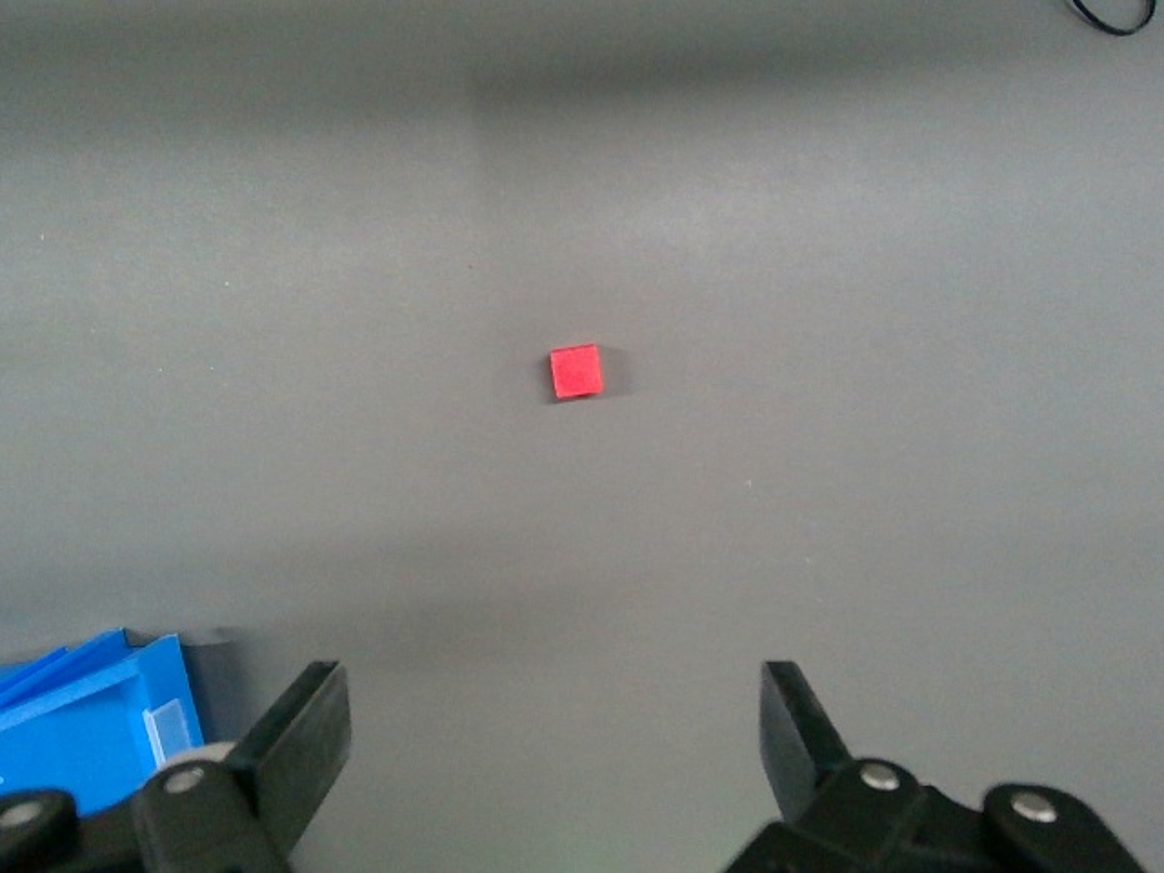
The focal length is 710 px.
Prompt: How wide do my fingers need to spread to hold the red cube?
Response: 3.7 cm.

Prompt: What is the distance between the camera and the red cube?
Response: 54.7 cm.

